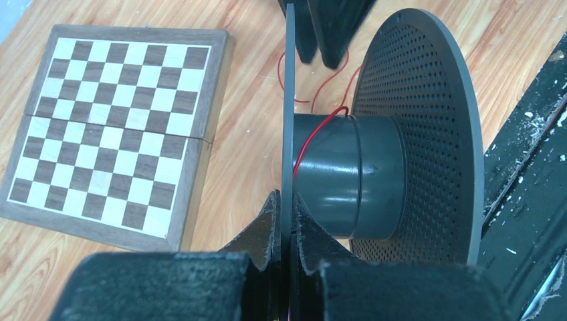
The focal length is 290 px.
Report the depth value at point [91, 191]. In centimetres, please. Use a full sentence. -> Point [91, 191] lies at roughly 36.2 cm from the camera.
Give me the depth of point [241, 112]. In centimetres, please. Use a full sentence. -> From where the picture was taken, point [241, 112] is about 36.6 cm away.
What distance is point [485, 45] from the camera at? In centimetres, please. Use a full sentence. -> Measured from the camera, point [485, 45] is 31.9 cm away.
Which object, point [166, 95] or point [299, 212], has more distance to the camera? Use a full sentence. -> Seen from the camera, of point [166, 95] and point [299, 212] the further one is point [166, 95].
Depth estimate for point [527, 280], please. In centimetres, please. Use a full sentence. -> The range from the camera to point [527, 280] is 27.0 cm.
